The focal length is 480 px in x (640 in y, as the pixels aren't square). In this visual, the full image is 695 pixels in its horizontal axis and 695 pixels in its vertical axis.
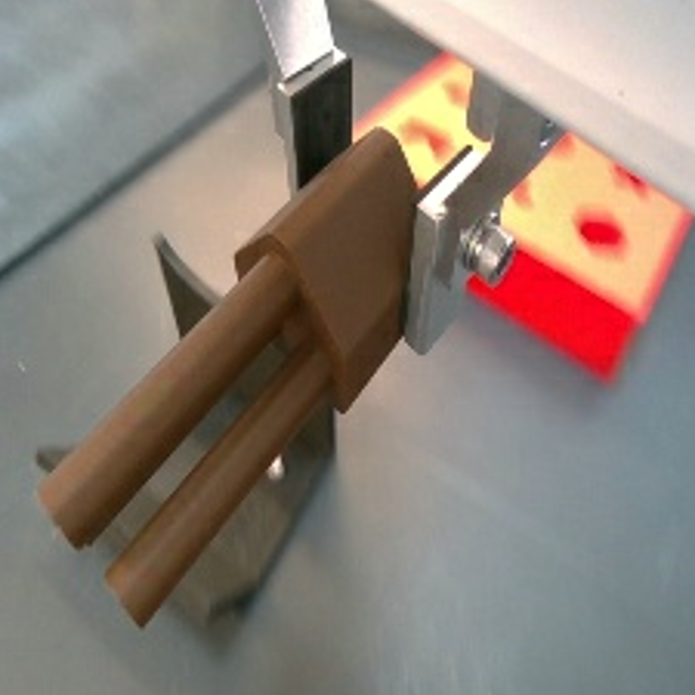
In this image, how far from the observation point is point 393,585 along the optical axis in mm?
251

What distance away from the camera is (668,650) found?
0.23 m

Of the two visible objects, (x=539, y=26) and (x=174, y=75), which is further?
(x=174, y=75)

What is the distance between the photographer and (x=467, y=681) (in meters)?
0.23

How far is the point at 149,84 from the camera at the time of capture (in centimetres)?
46.5

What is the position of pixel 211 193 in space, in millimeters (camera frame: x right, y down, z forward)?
(-122, -104, 433)

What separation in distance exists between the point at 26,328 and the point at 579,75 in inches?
15.14

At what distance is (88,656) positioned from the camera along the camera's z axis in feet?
0.76

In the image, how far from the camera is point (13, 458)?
0.29 metres

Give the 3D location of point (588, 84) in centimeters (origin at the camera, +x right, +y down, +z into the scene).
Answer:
(3.3, -2.7, 6.6)

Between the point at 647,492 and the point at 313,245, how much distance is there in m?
0.26

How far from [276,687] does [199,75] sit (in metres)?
0.45

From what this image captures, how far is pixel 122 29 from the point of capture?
45.7 cm

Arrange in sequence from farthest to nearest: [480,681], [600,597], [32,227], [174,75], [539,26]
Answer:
[174,75] → [32,227] → [600,597] → [480,681] → [539,26]

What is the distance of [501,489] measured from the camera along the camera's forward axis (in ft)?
0.92

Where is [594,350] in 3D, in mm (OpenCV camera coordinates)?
(164, 2, 317)

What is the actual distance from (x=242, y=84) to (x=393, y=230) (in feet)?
1.55

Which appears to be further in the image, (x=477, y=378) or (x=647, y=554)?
(x=477, y=378)

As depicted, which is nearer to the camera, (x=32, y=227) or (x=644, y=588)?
(x=644, y=588)

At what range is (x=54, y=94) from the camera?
1.349 ft

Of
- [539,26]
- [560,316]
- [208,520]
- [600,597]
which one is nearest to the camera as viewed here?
[539,26]

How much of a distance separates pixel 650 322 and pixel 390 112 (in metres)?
0.24

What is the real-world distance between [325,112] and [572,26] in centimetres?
7.9
